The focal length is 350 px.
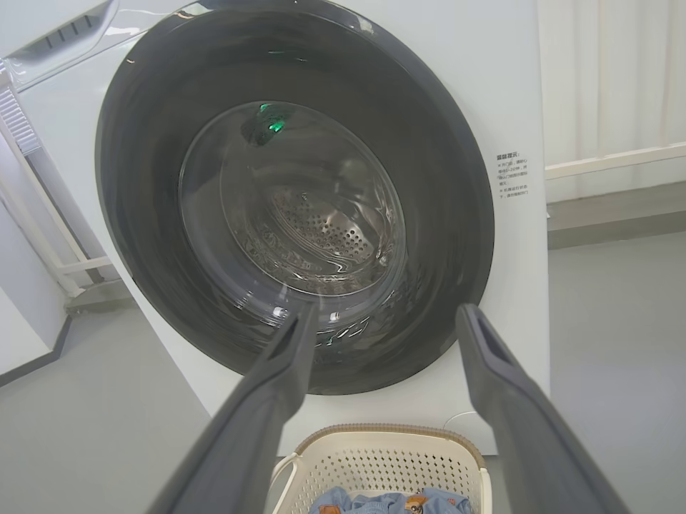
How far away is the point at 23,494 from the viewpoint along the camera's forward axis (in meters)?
0.83

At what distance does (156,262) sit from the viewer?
0.50 m

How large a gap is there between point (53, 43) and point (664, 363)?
1089 mm

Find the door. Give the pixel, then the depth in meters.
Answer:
[434,235], 0.383 meters

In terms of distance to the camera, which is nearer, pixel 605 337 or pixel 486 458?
pixel 486 458

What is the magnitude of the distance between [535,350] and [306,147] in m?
0.39

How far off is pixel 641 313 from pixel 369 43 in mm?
876

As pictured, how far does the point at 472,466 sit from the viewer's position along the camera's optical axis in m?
0.45

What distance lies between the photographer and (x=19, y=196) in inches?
67.64

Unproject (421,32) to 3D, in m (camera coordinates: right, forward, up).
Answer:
(0.073, 0.330, 0.206)

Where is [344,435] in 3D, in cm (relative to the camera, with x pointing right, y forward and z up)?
(0.0, 55.3, -29.0)

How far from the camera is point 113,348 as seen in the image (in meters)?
1.45

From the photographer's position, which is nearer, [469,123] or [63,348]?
[469,123]

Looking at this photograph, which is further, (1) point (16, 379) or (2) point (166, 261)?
(1) point (16, 379)

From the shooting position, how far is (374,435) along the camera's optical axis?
1.763 ft

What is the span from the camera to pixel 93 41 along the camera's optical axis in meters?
0.42

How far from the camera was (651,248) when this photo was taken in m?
0.98

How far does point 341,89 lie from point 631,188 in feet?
4.64
